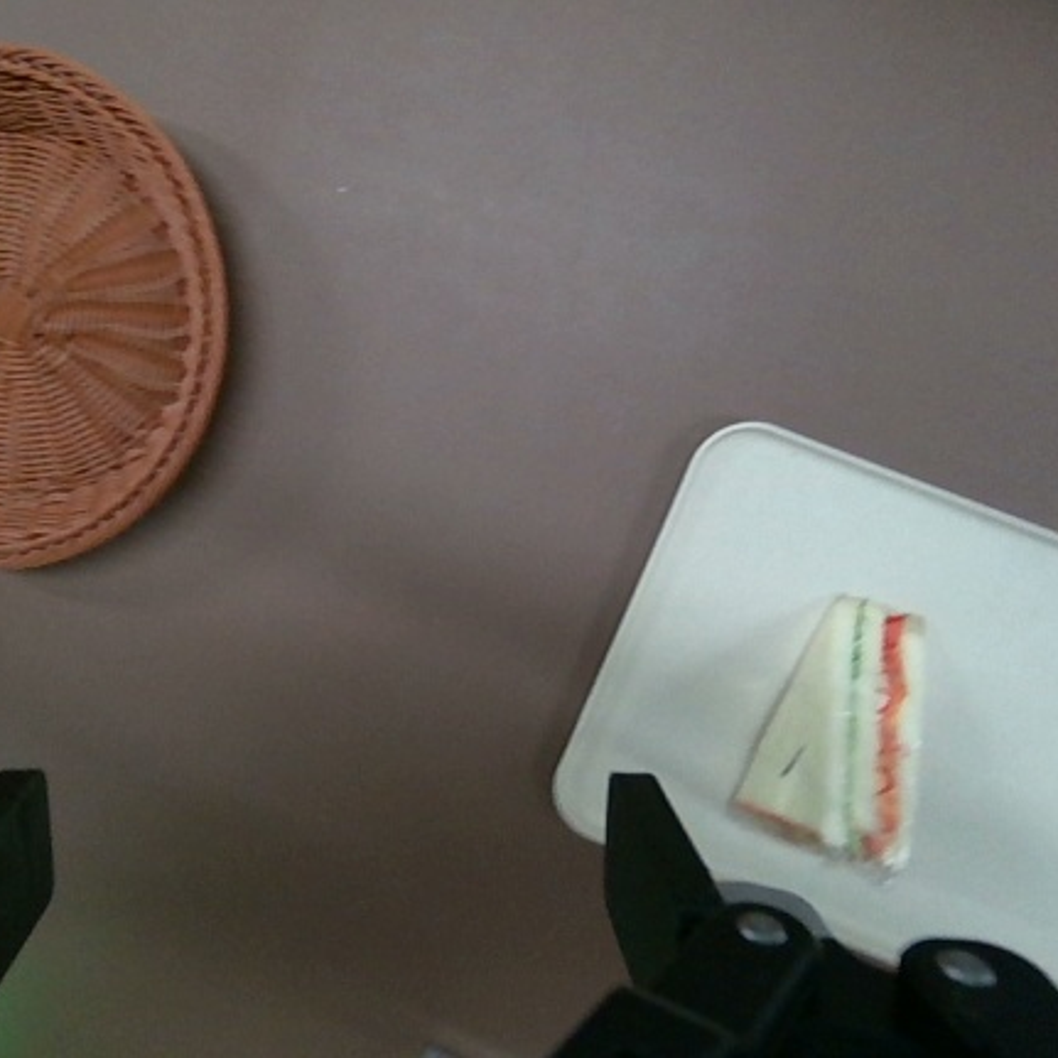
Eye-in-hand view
Q: Work out how far the tray is from the camera's viewpoint.
A: 53 centimetres
Q: How wide is the sandwich, so I know how far to open the claw?
A: 8 centimetres
Q: How far off is the tray at x=1037, y=619 from the sandwich at x=835, y=725?
A: 14 centimetres
